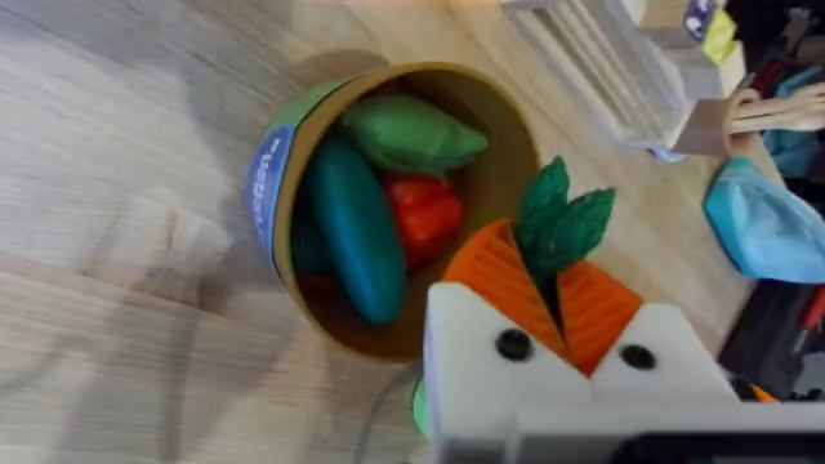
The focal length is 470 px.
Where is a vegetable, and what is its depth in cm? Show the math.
Pixel: (348, 200)
Endpoints: (326, 242), (391, 216)
Span in pixels = sqrt((391 - 326)**2 + (242 - 216)**2) = 70 px
Physical span ~ 2.9 cm
Depth = focal length * physical span / span in pixels = 470 * 2.9 / 70 = 19.5 cm
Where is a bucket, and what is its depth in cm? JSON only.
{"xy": [491, 181], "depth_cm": 26.3}
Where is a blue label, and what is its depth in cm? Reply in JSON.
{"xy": [267, 165], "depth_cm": 20.0}
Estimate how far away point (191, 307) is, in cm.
25.7
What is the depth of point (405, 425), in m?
0.38
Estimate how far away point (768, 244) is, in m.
0.55
